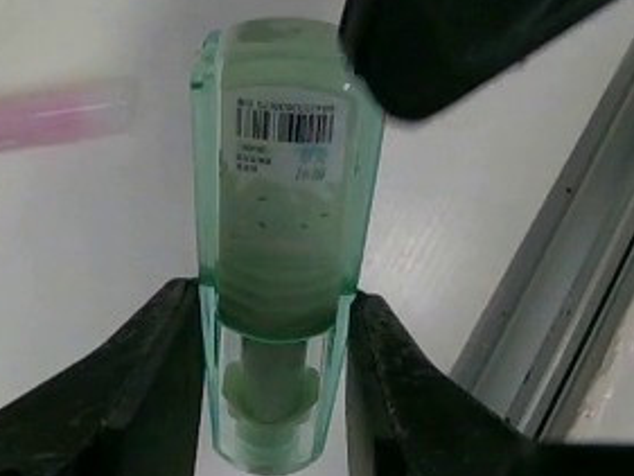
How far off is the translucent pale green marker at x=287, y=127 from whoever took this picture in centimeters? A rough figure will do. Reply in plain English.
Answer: The translucent pale green marker at x=287, y=127 sits 12 centimeters from the camera.
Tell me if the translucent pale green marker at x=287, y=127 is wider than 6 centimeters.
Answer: no
